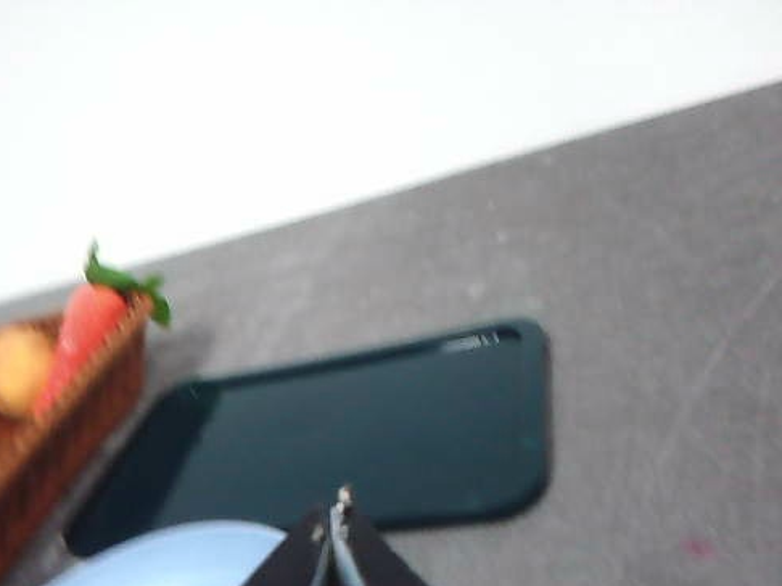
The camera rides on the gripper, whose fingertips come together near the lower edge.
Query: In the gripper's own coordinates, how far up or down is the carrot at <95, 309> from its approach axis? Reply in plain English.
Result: The gripper's vertical error to the carrot at <95, 309>, expressed in its own frame, is 6.4 cm down.
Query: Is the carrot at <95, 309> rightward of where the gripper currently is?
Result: no
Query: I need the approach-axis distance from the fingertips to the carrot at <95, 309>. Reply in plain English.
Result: Projected onto the approach axis, the distance from the fingertips to the carrot at <95, 309> comes to 39.3 cm.
